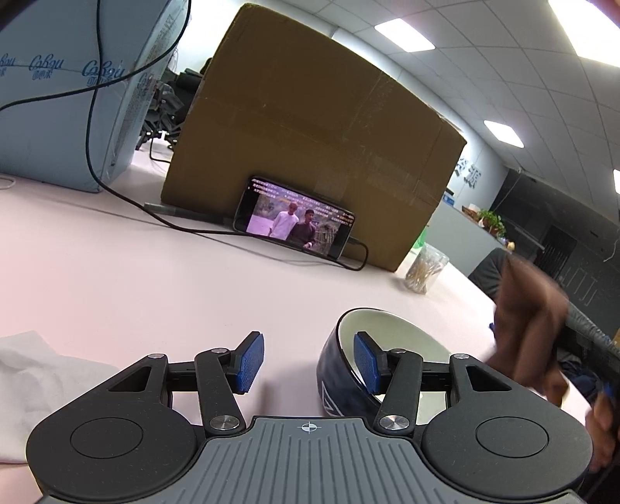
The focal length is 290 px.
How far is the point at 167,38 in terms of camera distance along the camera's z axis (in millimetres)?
236

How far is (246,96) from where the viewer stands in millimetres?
294

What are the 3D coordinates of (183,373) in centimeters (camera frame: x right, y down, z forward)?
(-4.3, 3.6, 8.7)

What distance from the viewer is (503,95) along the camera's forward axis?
8.102 feet

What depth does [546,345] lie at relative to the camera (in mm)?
128

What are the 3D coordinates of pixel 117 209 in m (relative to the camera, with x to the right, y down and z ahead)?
(-0.216, -0.066, 0.268)

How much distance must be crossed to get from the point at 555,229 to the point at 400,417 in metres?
6.05

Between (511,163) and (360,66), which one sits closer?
(360,66)

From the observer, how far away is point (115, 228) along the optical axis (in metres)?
0.24

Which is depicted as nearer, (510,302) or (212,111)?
(510,302)

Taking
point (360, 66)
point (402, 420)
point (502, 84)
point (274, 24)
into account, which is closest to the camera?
point (402, 420)

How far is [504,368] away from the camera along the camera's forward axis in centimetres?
14.7

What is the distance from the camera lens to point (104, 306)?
15.6 centimetres

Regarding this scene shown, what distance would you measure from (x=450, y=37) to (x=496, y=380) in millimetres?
3374

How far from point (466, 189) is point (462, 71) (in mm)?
2700

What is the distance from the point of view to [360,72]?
31.7cm

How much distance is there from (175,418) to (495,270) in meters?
2.20

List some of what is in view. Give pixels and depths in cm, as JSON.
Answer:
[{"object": "phone", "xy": [295, 221], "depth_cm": 38.4}, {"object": "pale pink table", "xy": [155, 291], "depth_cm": 19.6}]
